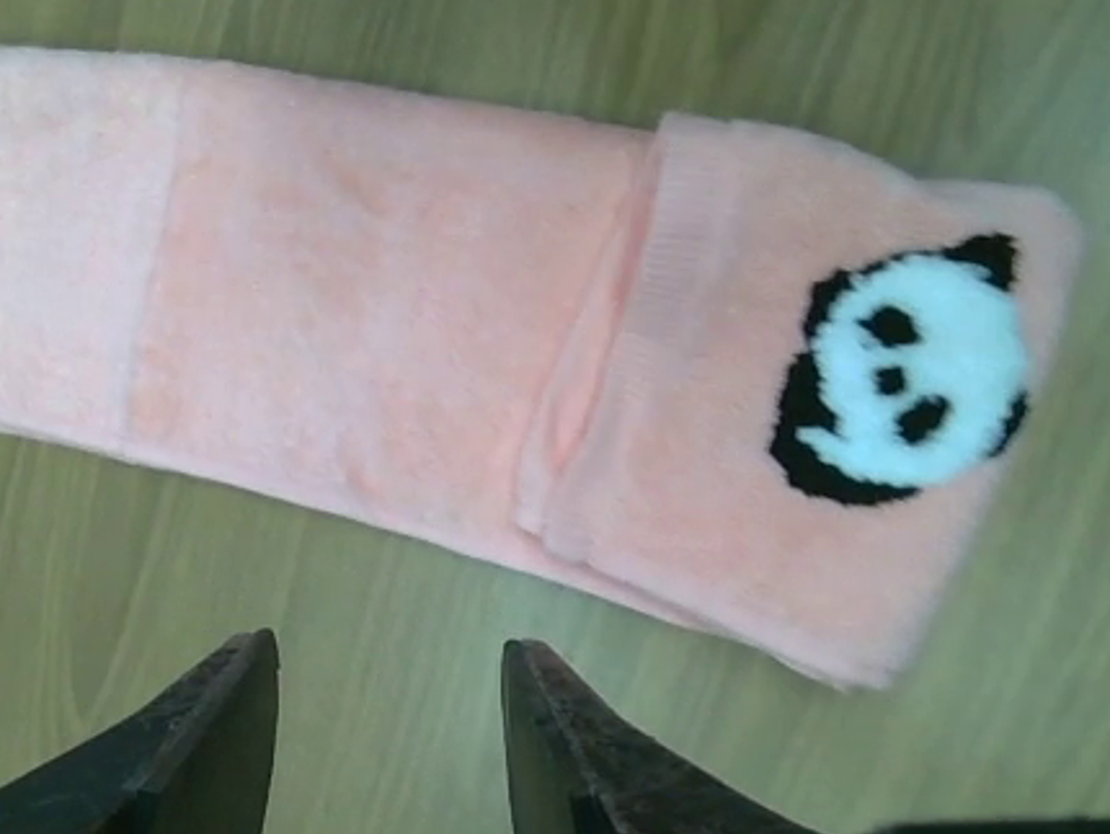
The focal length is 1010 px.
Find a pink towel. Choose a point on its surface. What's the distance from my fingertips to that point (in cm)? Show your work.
Where the fingertips would meet: pixel (385, 654), depth ~ 14.9 cm
Pink towel: pixel (695, 373), depth ~ 26.7 cm
Ahead = object depth - fingertip depth = 26.7 - 14.9 = 11.8 cm
Right of the fingertips ~ 7.7 cm
Down from the fingertips ~ -6.1 cm
Straight-line distance = sqrt(ahead**2 + right**2 + down**2) = sqrt(11.8**2 + 7.7**2 + (-6.1)**2) = 15.4 cm
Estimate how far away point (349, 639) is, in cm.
32.6
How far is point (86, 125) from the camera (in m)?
0.32
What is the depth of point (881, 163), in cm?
23.6
